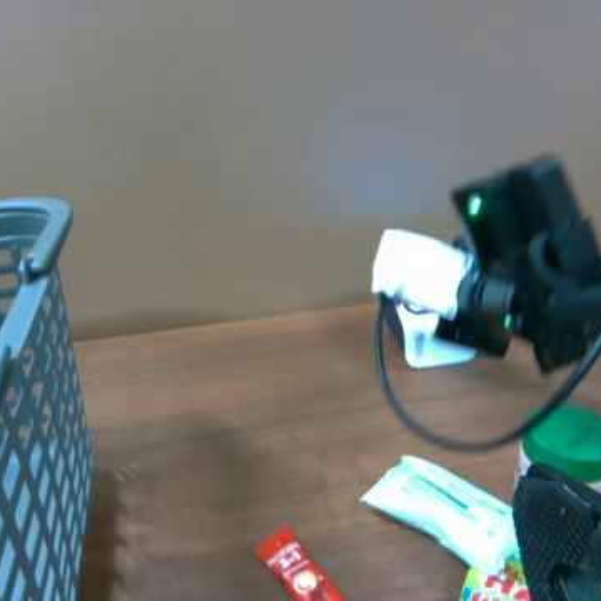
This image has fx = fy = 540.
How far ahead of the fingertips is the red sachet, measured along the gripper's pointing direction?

0.240 m.

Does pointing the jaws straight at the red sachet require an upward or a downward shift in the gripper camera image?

Down.

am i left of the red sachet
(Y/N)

Y.

